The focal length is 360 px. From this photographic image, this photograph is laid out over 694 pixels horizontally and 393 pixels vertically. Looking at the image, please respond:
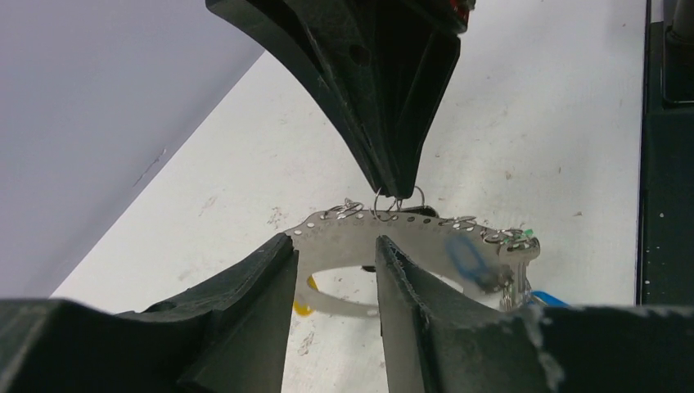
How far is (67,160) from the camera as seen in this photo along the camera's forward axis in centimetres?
59.1

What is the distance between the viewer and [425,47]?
6.04 inches

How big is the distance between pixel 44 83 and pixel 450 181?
2.075ft

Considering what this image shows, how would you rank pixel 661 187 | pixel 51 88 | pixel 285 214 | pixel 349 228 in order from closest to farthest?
1. pixel 349 228
2. pixel 661 187
3. pixel 285 214
4. pixel 51 88

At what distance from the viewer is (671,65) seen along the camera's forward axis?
330 millimetres

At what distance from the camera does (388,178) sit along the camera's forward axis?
16.9 cm

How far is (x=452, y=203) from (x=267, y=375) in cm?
27.8

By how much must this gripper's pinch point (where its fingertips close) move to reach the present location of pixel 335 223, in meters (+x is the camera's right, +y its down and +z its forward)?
(0.000, -0.005, 0.035)

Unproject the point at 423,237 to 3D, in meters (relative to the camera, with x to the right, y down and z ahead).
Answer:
(0.042, 0.020, 0.188)

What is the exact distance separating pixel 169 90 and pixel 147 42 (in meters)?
0.094

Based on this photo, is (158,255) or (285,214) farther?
(158,255)

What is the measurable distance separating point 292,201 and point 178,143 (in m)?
0.405

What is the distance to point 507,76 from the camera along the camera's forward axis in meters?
0.425

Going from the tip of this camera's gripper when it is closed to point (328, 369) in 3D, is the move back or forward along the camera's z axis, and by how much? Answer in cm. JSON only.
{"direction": "forward", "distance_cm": 14.1}

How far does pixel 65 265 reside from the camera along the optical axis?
605 mm

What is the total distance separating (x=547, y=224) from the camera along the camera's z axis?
0.291m

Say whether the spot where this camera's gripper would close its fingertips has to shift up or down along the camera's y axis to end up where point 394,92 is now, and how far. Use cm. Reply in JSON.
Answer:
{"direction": "up", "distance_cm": 6.3}

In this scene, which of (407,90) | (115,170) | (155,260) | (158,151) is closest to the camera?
(407,90)

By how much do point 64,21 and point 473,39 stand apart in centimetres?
63.8

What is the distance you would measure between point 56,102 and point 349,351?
2.017 ft

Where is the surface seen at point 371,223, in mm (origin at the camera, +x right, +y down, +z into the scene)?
(13, 11, 184)

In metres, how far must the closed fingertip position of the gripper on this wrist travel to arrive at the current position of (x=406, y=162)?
0.052

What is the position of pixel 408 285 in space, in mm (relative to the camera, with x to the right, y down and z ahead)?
(16, 21, 89)

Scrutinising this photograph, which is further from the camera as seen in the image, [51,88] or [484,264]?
[51,88]

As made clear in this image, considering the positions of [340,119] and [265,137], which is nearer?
[340,119]

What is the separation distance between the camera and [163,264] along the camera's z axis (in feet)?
1.564

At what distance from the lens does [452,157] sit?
38.0cm
